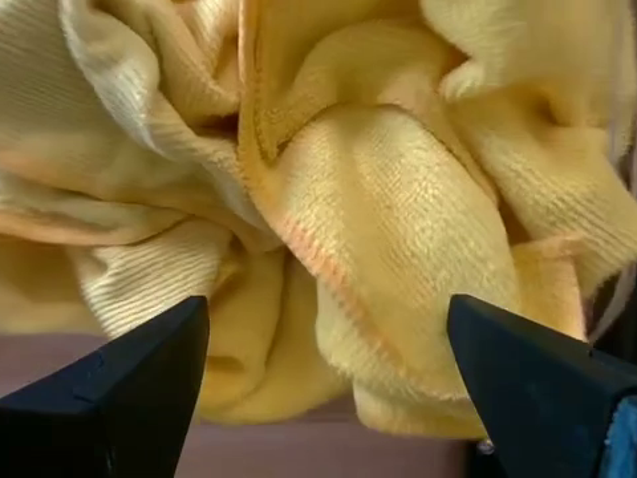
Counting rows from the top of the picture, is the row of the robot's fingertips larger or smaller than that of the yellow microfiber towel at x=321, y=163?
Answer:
Larger.
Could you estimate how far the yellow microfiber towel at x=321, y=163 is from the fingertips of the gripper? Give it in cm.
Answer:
4.0 cm.
